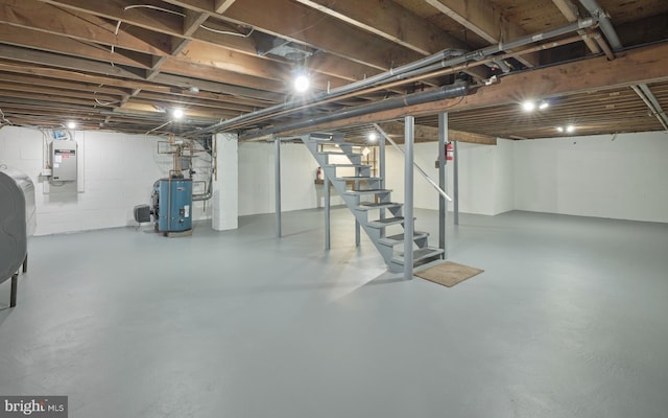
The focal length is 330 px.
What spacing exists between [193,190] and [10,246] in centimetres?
547

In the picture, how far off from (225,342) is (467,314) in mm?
1995

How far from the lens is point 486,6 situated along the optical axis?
2.06 meters

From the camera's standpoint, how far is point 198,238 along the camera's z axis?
19.8 ft

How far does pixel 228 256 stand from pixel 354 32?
11.3 feet

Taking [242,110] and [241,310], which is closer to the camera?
[241,310]

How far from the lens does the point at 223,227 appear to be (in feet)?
22.5

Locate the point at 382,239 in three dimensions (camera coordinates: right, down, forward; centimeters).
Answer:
(61, 38, 413)

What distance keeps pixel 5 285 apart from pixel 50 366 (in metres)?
2.20

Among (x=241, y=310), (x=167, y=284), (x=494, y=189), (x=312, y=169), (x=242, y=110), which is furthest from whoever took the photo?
(x=312, y=169)

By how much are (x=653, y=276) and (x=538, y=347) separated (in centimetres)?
272

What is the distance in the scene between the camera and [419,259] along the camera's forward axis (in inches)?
163

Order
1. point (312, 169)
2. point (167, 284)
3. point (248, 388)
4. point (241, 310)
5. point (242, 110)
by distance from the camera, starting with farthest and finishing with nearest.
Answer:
point (312, 169), point (242, 110), point (167, 284), point (241, 310), point (248, 388)

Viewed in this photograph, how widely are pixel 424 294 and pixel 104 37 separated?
11.2 ft

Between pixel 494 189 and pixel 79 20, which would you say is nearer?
pixel 79 20

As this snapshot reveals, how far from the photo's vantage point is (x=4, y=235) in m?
2.82

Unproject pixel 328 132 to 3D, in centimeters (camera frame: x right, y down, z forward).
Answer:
(-10, -127, 548)

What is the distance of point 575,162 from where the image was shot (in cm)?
852

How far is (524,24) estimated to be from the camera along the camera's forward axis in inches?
92.3

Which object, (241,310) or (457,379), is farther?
(241,310)

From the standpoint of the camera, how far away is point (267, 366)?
2104mm

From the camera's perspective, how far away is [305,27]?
7.40 feet

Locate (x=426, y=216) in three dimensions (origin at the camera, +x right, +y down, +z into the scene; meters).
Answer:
(2.40, 0.20, 8.60)
